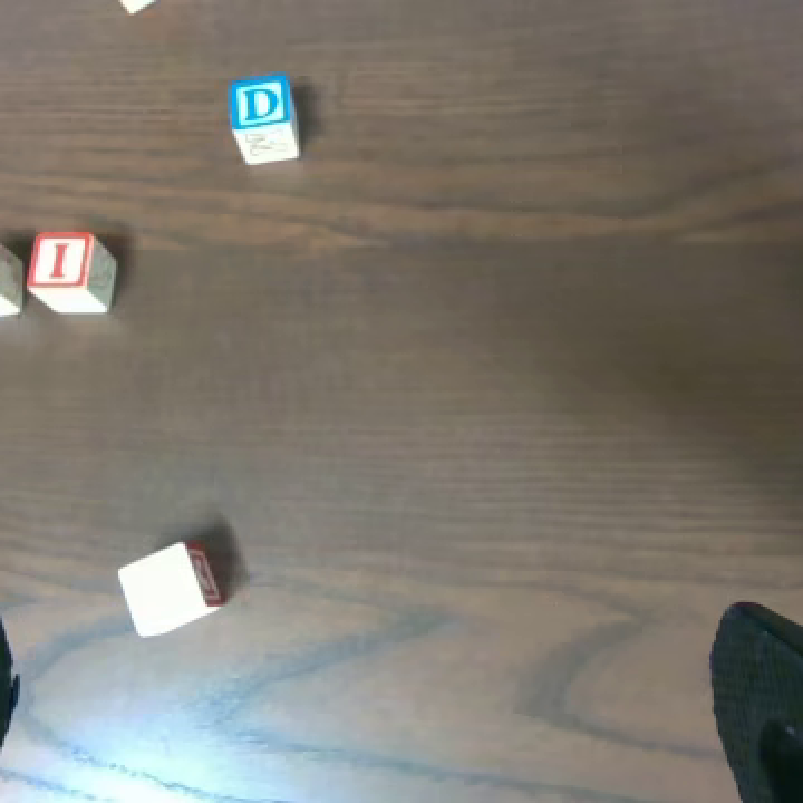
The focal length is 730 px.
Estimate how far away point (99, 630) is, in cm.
33.1
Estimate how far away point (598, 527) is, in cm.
32.0
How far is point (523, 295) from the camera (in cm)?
35.3
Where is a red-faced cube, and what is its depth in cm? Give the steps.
Pixel: (72, 264)
Edge pixels: (30, 273), (114, 273)
Size in the image = 114 − 30 = 84 px
True size ≈ 4.0 cm
Distance = focal length × true size ÷ size in the image = 730 × 4.0 ÷ 84 = 34.8 cm
